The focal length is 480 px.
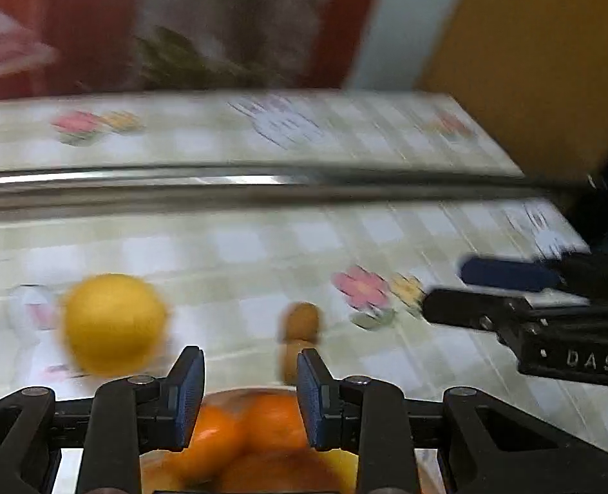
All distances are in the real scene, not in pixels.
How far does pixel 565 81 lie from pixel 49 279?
0.632 meters

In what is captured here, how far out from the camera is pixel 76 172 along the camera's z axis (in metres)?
0.299

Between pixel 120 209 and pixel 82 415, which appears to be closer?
pixel 82 415

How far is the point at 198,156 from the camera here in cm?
38.1

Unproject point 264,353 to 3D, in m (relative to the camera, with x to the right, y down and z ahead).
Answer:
(-0.023, 0.062, 0.280)

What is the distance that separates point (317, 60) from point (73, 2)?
378 millimetres

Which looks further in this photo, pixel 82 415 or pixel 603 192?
pixel 603 192

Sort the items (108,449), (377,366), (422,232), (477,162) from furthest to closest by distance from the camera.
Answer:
1. (477,162)
2. (422,232)
3. (377,366)
4. (108,449)

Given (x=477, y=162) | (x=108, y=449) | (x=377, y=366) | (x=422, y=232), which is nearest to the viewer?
(x=108, y=449)

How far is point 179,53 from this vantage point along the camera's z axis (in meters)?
0.583

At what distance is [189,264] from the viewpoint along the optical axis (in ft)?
0.998

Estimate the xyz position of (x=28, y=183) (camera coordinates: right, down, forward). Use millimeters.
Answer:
(-185, -43, 289)

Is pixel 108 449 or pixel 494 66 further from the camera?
pixel 494 66

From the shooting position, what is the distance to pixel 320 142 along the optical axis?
45.5 cm

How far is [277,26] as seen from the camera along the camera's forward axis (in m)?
0.625

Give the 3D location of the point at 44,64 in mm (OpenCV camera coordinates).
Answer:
(-304, -219, 488)

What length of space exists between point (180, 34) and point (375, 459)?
60.0cm

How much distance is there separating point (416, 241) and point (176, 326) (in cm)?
21.2

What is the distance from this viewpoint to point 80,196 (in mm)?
305

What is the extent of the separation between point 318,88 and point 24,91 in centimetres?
44.5

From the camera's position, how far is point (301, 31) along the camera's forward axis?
0.650m

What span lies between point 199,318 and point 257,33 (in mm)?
475

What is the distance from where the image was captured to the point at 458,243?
413mm
